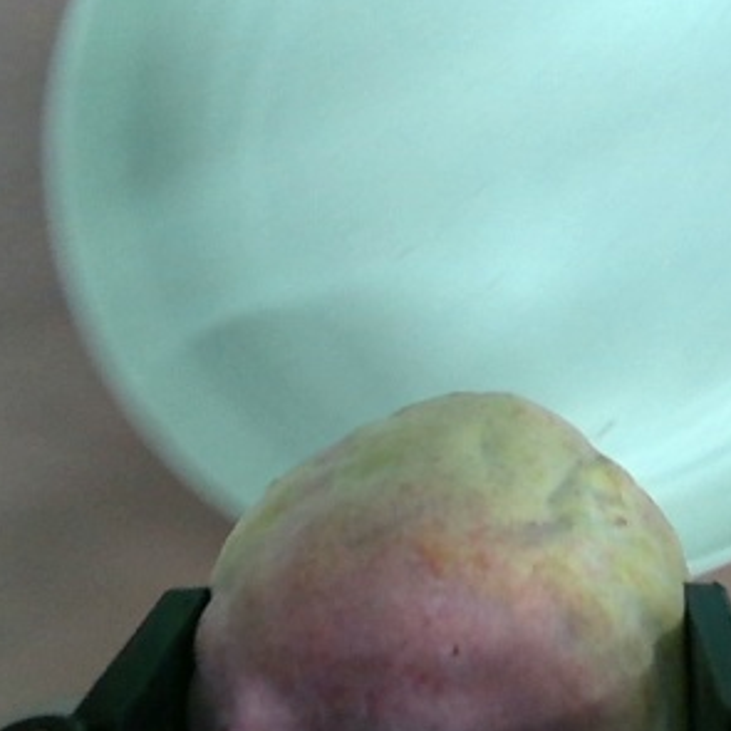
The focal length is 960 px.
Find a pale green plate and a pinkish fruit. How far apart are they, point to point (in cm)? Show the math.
Pale green plate: pixel (556, 43), depth ≈ 22.6 cm
Pinkish fruit: pixel (439, 650), depth ≈ 12.1 cm
Difference in the image plane ≈ 10.4 cm
Depth difference = 22.6 − 12.1 = 10.5 cm
Total distance = √(difference in the image plane² + depth difference²) = √(10.4² + 10.5²) = 14.8 cm
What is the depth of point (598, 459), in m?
0.15
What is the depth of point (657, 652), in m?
0.13
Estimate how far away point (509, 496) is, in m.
0.13
